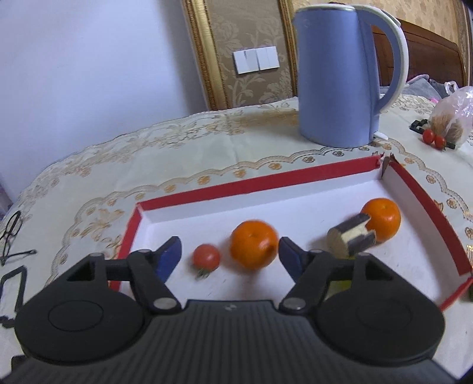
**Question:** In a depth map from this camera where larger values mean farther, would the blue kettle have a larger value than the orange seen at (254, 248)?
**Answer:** yes

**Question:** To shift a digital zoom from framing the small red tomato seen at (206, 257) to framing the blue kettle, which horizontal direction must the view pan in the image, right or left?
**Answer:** right

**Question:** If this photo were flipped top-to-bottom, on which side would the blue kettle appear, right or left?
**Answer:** right

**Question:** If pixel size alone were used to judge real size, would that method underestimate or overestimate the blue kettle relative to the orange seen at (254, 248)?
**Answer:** underestimate

